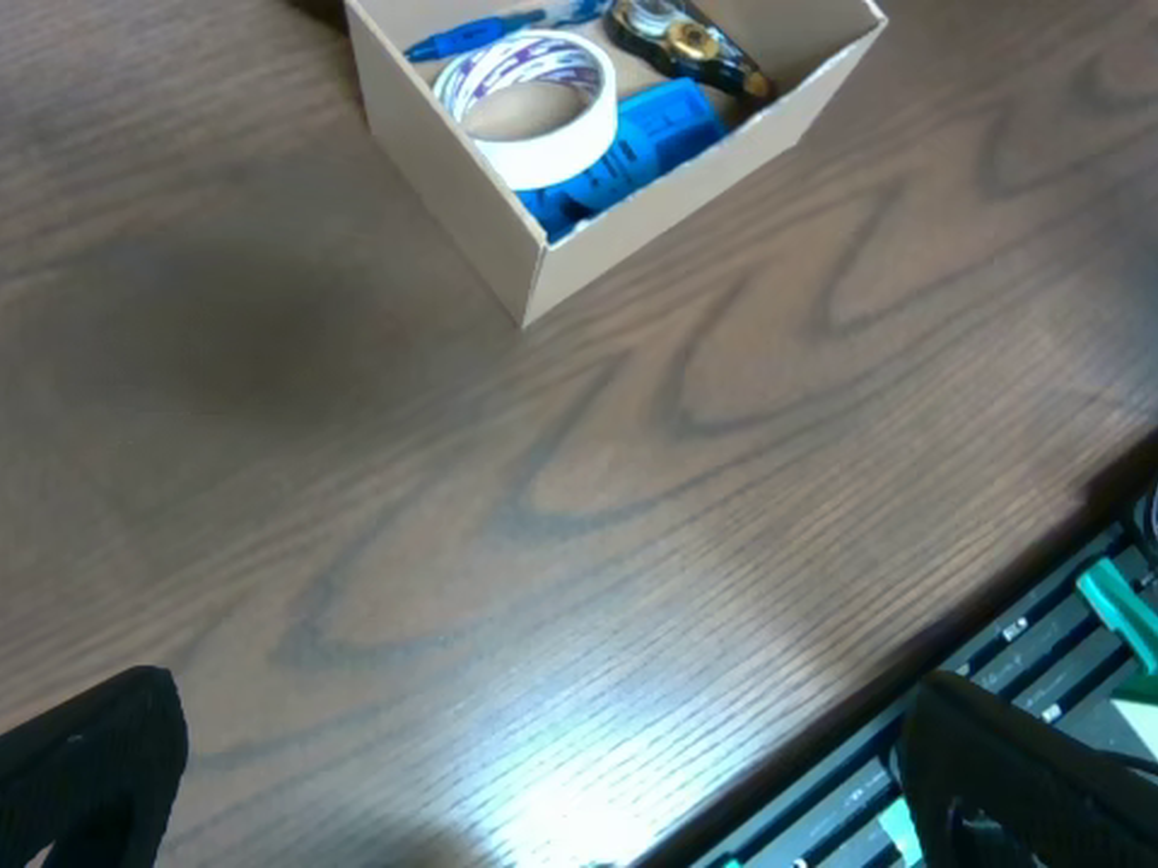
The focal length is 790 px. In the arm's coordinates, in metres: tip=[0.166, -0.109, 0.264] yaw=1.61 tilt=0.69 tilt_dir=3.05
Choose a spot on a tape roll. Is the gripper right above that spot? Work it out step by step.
Tape roll: at (539, 56)
Spot straight below the gripper: (470, 639)
Offset right in the image ~ 0.025 m
Offset up in the image ~ 0.292 m
Image right, in the arm's axes = (cos(yaw), sin(yaw)) = (cos(1.61), sin(1.61)) = (-0.039, 0.999)
Image up, in the arm's axes = (-sin(yaw), cos(yaw)) = (-0.999, -0.039)
Move = offset right * image right + offset up * image up = 0.025 * (-0.039, 0.999) + 0.292 * (-0.999, -0.039) = (-0.293, 0.014) m
New position = tip + move = (0.166, -0.109) + (-0.293, 0.014) = (-0.127, -0.095) m
Length of the move = sqrt((-0.293)**2 + 0.014**2) = 0.293 m
Lined up (within 0.02 m)? 0.293 >= 0.02, so no
